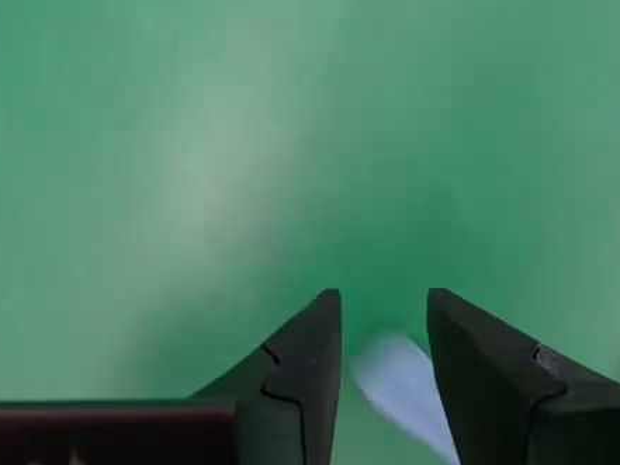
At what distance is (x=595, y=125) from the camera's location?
0.429 ft

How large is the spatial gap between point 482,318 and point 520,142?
2.73 inches

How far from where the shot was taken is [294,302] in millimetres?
132

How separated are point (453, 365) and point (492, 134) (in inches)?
3.00

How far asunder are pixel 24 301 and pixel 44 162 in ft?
0.130

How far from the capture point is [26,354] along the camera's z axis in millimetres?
134

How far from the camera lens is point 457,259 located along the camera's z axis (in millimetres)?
132

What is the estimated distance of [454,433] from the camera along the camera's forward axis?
0.286 ft

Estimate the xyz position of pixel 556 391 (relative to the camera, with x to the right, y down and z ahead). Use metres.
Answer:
(0.033, 0.021, 0.058)

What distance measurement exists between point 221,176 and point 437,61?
7.2 cm

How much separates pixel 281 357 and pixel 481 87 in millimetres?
103

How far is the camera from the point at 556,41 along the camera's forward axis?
5.16 inches

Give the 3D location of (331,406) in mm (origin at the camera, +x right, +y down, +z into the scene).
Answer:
(4, 32, 83)

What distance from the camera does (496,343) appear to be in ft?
0.242

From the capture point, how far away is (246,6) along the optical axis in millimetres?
133

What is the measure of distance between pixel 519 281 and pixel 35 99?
0.149 m

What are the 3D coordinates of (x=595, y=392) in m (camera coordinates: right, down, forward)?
(0.038, 0.021, 0.057)

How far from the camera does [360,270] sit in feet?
0.432
